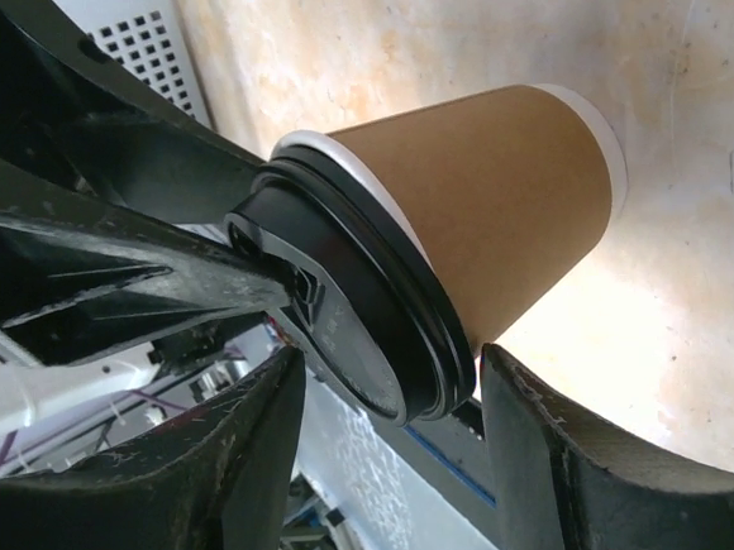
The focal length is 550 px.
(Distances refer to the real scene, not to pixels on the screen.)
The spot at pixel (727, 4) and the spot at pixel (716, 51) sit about 1 centimetre from each other.
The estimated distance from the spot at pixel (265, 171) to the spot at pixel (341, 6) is 16 centimetres.
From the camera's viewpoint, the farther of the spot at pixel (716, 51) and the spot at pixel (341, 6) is the spot at pixel (341, 6).
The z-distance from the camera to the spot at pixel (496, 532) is 39 centimetres.
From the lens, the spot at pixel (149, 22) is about 43 centimetres away.
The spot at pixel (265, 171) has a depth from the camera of 14 centimetres.
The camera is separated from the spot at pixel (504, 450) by 12 centimetres.
